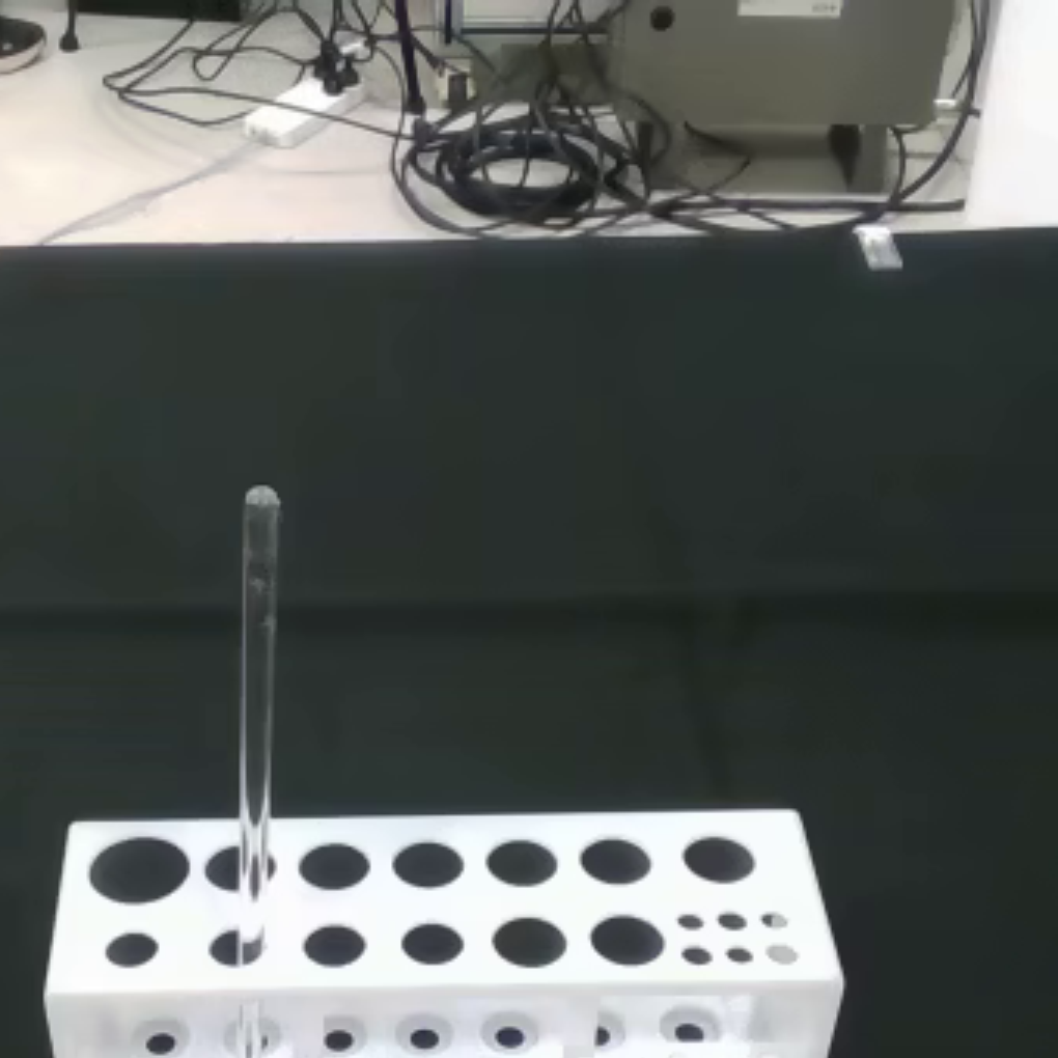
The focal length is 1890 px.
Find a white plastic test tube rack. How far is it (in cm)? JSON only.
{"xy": [552, 1025], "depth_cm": 55.1}
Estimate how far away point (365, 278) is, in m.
1.03
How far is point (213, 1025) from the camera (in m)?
0.55
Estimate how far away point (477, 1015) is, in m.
0.55
